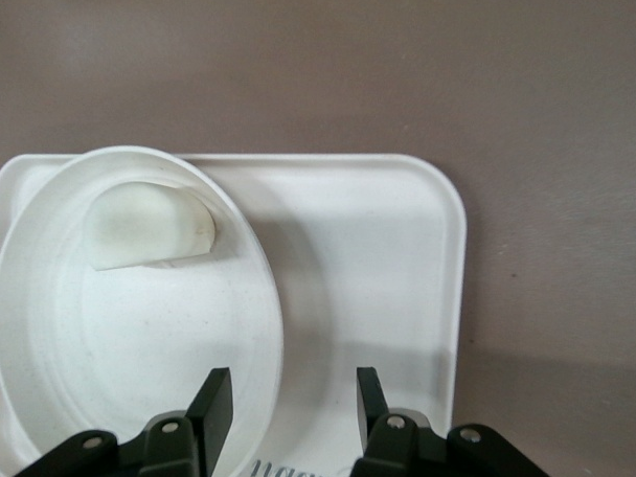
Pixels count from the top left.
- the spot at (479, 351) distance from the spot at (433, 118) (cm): 11.4
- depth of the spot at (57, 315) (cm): 27.3
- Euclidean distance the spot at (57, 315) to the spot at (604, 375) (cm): 31.8
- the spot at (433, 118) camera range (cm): 19.7
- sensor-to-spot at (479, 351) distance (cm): 19.0
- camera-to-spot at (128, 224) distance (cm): 18.5
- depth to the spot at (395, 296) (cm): 20.0
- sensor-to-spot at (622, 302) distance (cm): 17.2
